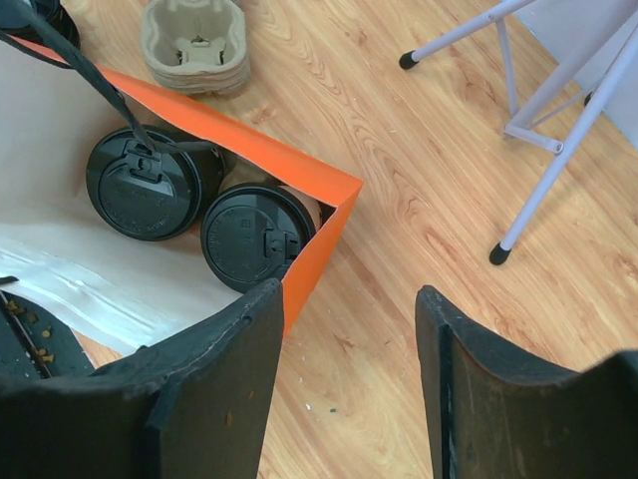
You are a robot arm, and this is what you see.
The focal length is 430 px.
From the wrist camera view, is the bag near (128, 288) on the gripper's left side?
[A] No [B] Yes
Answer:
B
